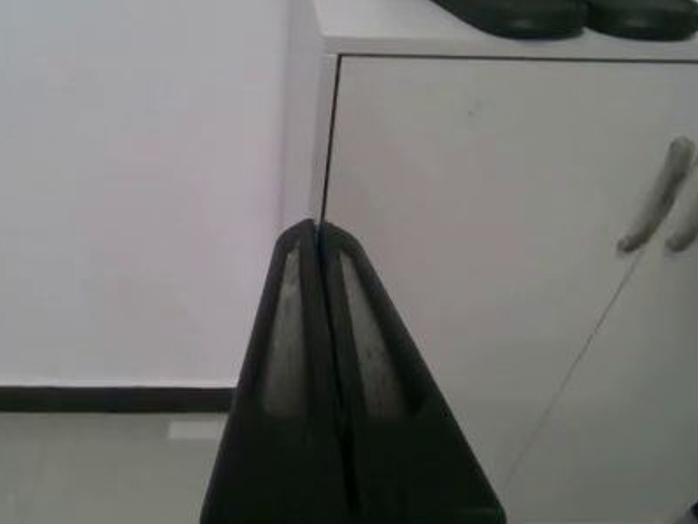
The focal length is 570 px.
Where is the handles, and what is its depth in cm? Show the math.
Location: (655, 197)
Endpoints: (630, 252), (688, 142)
Size in pixels = √((688 - 630)² + (252 - 142)²) = 124 px
Physical size ≈ 8.6 cm
Depth = focal length × physical size / size in pixels = 570 × 8.6 / 124 = 39.5 cm
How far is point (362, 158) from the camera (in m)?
0.361
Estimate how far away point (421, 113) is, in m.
0.343
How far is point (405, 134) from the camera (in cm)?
35.2
